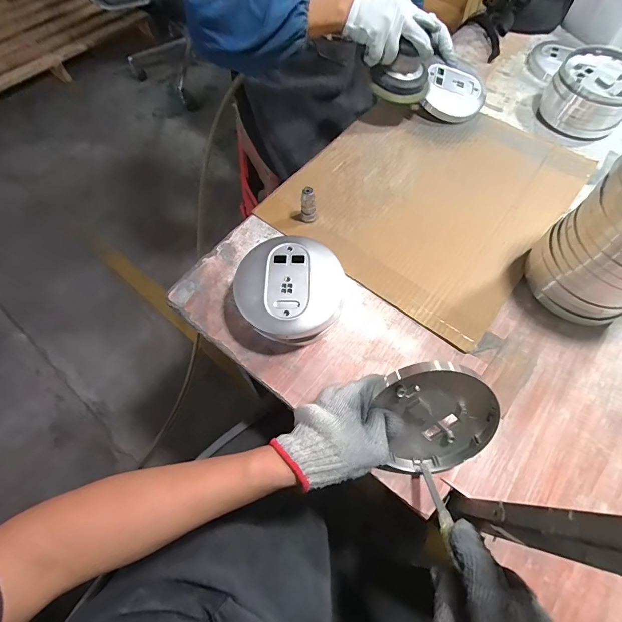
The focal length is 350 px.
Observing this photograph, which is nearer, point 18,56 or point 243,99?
point 243,99

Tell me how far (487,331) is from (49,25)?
6.900 feet

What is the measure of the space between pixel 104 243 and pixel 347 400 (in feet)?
3.770

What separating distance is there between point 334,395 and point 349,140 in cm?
46.8

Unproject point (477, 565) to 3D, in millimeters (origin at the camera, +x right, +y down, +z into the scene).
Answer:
(123, 187, 259)

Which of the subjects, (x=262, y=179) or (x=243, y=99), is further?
(x=262, y=179)

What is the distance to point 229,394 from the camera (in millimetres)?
896

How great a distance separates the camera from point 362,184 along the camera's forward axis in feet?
1.887

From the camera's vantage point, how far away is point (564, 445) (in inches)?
16.00

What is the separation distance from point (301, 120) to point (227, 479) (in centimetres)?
63.7

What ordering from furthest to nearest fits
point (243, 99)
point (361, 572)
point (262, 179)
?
point (262, 179) > point (243, 99) > point (361, 572)

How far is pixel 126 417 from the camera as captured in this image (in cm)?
100.7

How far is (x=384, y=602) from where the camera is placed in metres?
0.527

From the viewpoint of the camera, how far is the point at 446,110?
2.030 ft

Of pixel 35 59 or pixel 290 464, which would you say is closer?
pixel 290 464

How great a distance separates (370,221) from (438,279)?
137 mm

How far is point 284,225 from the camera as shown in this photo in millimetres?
537

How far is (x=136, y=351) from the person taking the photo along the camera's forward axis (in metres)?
1.193

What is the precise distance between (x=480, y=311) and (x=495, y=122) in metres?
0.382

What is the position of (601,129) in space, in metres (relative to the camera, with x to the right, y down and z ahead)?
(0.502, -0.314, 0.609)

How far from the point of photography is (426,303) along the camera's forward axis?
0.482 meters

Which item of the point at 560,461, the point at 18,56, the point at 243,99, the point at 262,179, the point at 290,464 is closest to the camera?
the point at 290,464

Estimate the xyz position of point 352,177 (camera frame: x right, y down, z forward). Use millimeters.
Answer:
(68, -220, 579)
